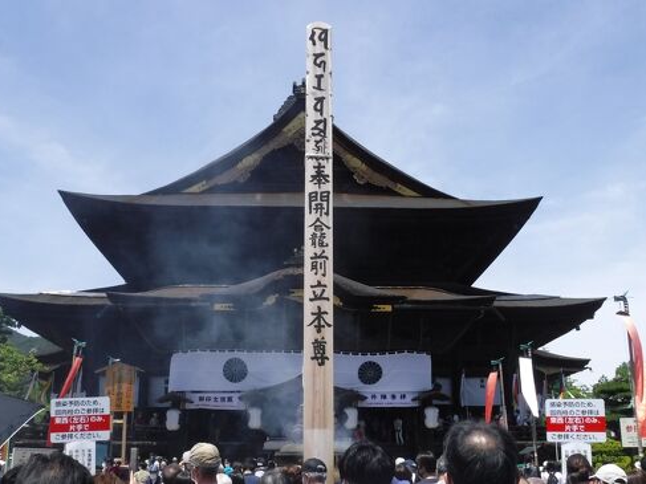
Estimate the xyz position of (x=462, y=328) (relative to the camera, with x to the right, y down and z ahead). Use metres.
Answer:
(2.68, 1.66, 13.30)

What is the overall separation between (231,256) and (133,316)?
316 cm

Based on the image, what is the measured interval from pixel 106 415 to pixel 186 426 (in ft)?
13.7

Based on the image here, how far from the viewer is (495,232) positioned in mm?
15621

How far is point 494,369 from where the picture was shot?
46.2 feet

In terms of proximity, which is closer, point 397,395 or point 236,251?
point 397,395

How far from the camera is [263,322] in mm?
13038

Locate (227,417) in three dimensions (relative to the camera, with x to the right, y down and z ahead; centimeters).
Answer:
(-186, 340, 1336)

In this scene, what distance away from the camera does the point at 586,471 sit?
4210mm

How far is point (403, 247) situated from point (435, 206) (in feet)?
4.89

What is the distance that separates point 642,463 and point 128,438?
946cm

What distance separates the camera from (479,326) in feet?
48.1

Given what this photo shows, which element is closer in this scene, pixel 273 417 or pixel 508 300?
pixel 273 417

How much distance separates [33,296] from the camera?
14.1 metres

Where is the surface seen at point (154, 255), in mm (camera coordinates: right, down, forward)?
(-3919, 308, 15969)

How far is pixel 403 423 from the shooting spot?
13583 mm

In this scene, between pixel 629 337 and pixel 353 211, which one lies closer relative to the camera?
pixel 629 337

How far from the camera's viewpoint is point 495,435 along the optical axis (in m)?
2.26

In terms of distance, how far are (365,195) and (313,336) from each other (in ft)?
26.5

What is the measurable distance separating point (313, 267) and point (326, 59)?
9.02 ft

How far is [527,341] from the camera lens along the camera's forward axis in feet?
49.7
